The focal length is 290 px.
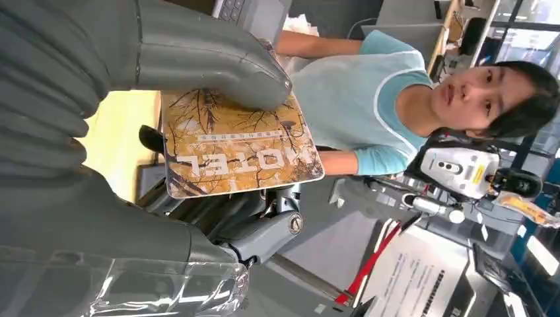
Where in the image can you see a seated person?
[370, 106]

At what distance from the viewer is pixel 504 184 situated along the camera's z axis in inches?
62.80

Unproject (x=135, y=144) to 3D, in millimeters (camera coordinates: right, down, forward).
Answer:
(-215, -25, 421)

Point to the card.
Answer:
(241, 152)

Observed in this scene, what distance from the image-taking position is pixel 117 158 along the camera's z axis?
40.4 cm

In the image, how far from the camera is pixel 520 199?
4.935ft

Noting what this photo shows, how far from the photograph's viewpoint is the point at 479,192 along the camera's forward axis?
5.387ft

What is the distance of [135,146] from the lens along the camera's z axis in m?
0.422

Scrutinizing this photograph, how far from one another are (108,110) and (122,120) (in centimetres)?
2.4

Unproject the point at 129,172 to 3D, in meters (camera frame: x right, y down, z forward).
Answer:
(-0.227, 0.017, 0.428)

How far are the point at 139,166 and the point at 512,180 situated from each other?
1894 mm

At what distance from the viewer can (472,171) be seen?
64.50 inches

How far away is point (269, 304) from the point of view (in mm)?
1275

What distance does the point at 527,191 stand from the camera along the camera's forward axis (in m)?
1.551
